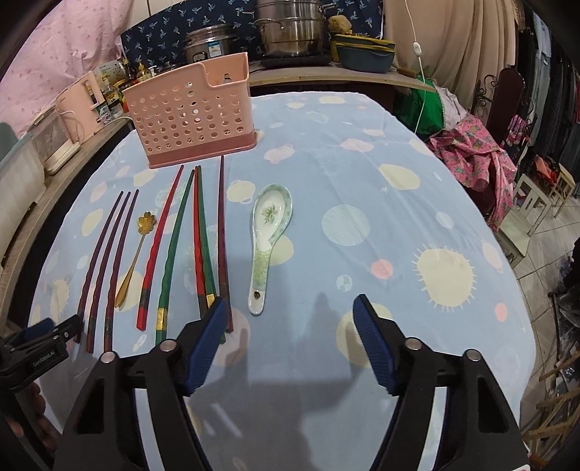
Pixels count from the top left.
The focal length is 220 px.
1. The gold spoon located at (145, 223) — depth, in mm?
I'd estimate 220 mm.
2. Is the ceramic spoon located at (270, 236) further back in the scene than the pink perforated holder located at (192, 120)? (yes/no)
No.
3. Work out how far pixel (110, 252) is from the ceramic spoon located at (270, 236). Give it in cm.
It's about 20.2 cm.
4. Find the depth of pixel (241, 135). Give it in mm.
Roughly 292 mm.
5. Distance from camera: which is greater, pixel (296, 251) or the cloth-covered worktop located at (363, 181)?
The cloth-covered worktop located at (363, 181) sits farther back.
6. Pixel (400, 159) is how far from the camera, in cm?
27.1 cm.
